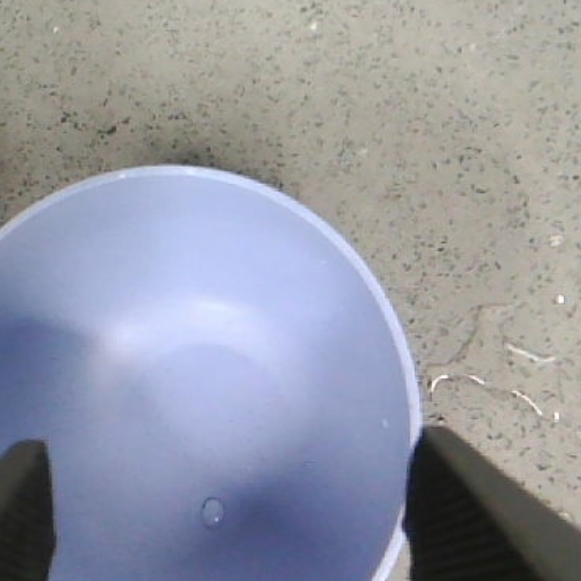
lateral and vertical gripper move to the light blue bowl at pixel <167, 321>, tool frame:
left by 2.3 cm, down by 4.4 cm
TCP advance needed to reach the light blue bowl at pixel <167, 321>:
16.4 cm
